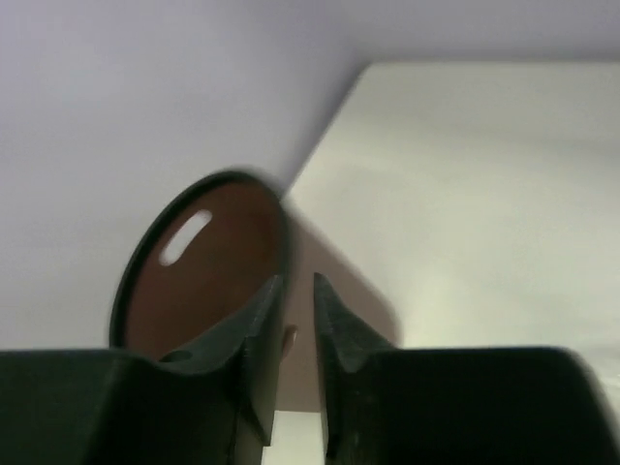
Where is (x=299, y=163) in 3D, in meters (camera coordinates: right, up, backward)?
(-0.023, 0.135, -0.718)

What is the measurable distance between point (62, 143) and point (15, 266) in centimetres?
16.1

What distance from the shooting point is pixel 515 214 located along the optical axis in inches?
16.92

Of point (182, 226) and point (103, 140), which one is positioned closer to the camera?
point (182, 226)

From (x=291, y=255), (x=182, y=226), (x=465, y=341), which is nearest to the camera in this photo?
(x=291, y=255)

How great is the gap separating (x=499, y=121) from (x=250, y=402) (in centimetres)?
53.0

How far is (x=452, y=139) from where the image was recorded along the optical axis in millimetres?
527

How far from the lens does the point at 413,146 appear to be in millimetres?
558

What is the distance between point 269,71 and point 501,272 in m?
0.46

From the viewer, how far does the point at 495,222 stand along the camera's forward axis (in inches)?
17.28

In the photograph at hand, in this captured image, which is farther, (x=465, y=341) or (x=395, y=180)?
(x=395, y=180)

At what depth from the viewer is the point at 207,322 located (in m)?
0.36

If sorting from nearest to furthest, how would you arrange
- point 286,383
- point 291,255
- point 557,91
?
point 291,255
point 286,383
point 557,91

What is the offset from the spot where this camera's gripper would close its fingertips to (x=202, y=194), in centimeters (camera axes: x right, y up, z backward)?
(-9.8, 5.8, -21.4)

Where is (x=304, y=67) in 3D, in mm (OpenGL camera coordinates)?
(-13, 292, -662)

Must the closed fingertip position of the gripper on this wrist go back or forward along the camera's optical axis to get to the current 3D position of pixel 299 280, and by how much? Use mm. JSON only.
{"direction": "forward", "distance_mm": 123}

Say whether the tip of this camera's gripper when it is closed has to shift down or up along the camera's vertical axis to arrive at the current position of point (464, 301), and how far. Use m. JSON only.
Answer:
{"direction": "down", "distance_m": 0.053}

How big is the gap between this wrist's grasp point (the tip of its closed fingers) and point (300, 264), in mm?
127

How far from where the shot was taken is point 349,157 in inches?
24.52

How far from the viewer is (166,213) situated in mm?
364

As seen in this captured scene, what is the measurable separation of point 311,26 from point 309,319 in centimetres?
55.4

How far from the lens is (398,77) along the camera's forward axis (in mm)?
650

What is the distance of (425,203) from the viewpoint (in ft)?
1.65

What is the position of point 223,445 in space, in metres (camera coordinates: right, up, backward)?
(-0.014, -0.034, -0.062)

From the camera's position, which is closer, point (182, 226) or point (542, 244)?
point (182, 226)

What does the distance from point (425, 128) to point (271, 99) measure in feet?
0.84

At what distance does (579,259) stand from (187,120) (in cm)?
51.5
